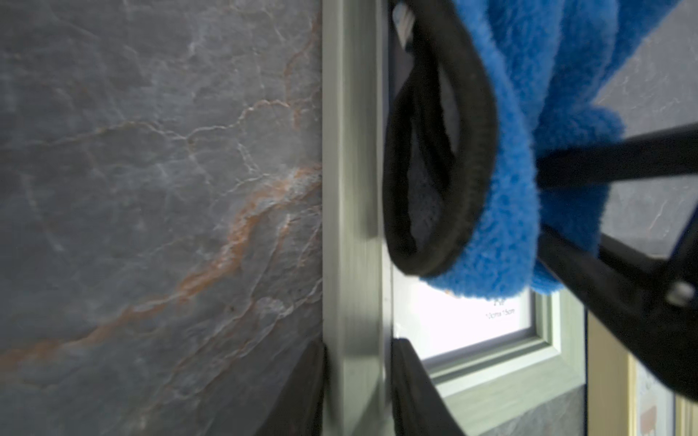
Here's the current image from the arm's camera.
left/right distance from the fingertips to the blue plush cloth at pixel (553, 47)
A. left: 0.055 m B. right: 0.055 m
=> B
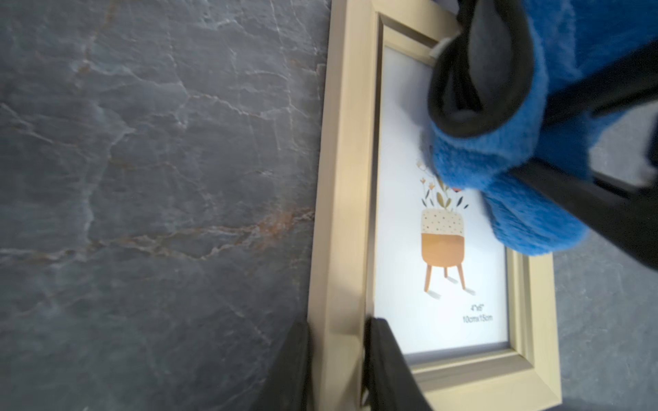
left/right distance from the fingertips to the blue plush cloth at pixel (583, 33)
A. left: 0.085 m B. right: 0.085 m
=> B
